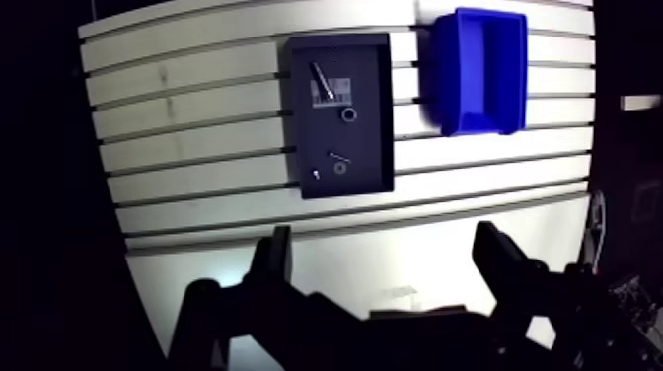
Question: Need depth of point x=184, y=181 from the camera.
Options: 509 mm | 1046 mm | 248 mm | 120 mm
Answer: 509 mm

Question: Need depth of point x=406, y=217 from the camera.
Options: 161 mm | 553 mm | 298 mm
Answer: 553 mm

Question: Need depth of point x=602, y=126 from the camera.
Options: 1024 mm | 1550 mm
Answer: 1550 mm

